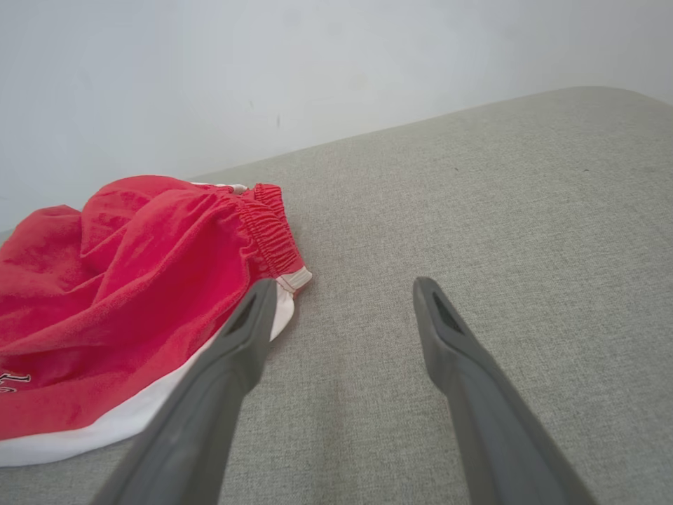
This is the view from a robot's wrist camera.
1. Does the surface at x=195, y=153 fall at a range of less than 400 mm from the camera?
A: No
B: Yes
A
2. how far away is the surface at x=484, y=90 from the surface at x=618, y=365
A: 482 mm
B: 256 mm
A
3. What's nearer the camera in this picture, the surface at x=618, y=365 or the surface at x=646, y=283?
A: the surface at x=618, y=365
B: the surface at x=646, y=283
A
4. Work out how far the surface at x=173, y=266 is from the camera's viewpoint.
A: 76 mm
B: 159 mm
B
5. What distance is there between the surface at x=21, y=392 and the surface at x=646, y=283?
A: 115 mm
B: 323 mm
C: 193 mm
B
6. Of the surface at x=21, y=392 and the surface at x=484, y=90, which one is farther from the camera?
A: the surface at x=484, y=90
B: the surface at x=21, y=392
A
